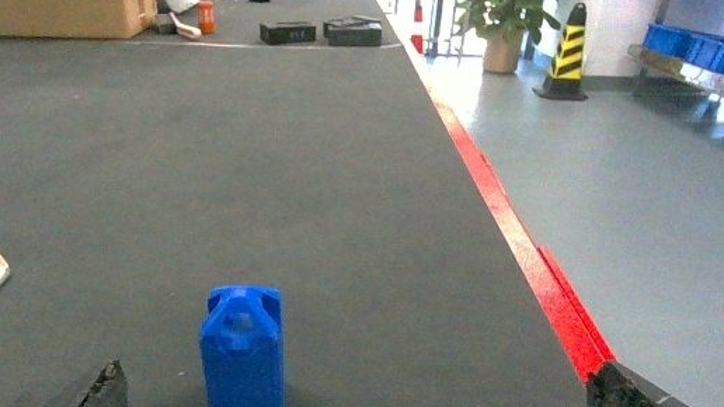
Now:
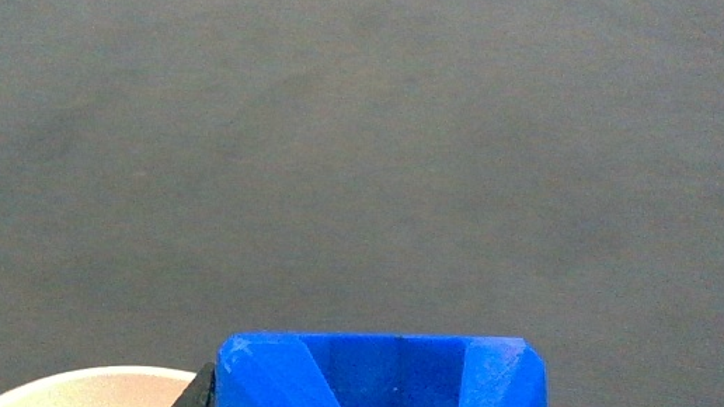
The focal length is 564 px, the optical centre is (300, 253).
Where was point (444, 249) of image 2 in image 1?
[202, 219]
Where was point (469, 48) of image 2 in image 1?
[249, 126]
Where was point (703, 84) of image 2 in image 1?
[402, 141]
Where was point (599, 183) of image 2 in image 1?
[321, 186]
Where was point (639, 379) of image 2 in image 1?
[320, 269]
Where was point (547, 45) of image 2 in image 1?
[304, 124]
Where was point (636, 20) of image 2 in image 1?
[367, 113]
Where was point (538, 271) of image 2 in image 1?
[266, 226]
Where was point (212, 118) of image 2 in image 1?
[39, 162]
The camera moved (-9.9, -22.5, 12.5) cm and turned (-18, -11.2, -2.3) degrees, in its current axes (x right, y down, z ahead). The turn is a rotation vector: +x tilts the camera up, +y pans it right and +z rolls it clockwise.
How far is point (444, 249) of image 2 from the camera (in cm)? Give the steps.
In image 1: (202, 219)
Lens distortion: small
Corrected for the turn = (202, 219) rotated by (18, 11.2, 2.3) degrees = (316, 31)
Disparity in y = 31 - 249 = -218 px
Pixels from centre = 31 - 253 = -222 px
Depth = (focal length * move down - pixels from centre * move ahead) / disparity = (564 * (-22.5) - (-222) * 12.5) / (-218) = (-12690 - (-2775)) / (-218) = -9915 / (-218) = 45.5 cm
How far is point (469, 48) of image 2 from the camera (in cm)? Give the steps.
In image 1: (249, 126)
Lens distortion: small
Corrected for the turn = (249, 126) rotated by (18, 11.2, 2.3) degrees = (371, -83)
Disparity in y = -83 - 48 = -131 px
Pixels from centre = -83 - 253 = -336 px
Depth = (focal length * move down - pixels from centre * move ahead) / disparity = (564 * (-22.5) - (-336) * 12.5) / (-131) = (-12690 - (-4200)) / (-131) = -8490 / (-131) = 64.8 cm
